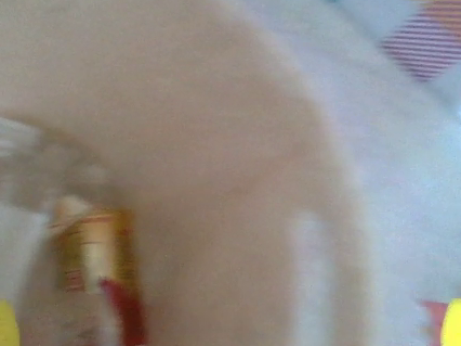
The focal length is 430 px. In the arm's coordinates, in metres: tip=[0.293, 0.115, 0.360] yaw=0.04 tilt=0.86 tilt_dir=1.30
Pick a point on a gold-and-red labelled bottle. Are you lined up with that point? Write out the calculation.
Gold-and-red labelled bottle: pixel (95, 278)
Going straight down, the gripper lands at: (115, 318)
Gap right in the image ≈ -0.017 m
Gap up in the image ≈ 0.030 m
Image right, in the arm's axes = (cos(yaw), sin(yaw)) = (cos(0.04), sin(0.04)) = (0.999, 0.040)
Image up, in the arm's axes = (-sin(yaw), cos(yaw)) = (-0.040, 0.999)
Move = gap right × image right + gap up × image up = -0.017 × (0.999, 0.040) + 0.030 × (-0.040, 0.999) = (-0.018, 0.029) m
New position = tip + move = (0.293, 0.115) + (-0.018, 0.029) = (0.275, 0.144) m
Distance to move = √((-0.018)² + 0.029²) = 0.034 m
Lined up (within 0.02 m)? 0.034 ≥ 0.02, so no
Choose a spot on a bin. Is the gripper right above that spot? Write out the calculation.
Bin: pixel (244, 115)
Going straight down, the gripper lands at: (115, 318)
Gap right in the image ≈ 0.040 m
Gap up in the image ≈ 0.096 m
Image right, in the arm's axes = (cos(yaw), sin(yaw)) = (cos(0.04), sin(0.04)) = (0.999, 0.040)
Image up, in the arm's axes = (-sin(yaw), cos(yaw)) = (-0.040, 0.999)
Move = gap right × image right + gap up × image up = 0.040 × (0.999, 0.040) + 0.096 × (-0.040, 0.999) = (0.036, 0.098) m
New position = tip + move = (0.293, 0.115) + (0.036, 0.098) = (0.329, 0.213) m
Distance to move = √(0.036² + 0.098²) = 0.104 m
Lined up (within 0.02 m)? 0.104 ≥ 0.02, so no
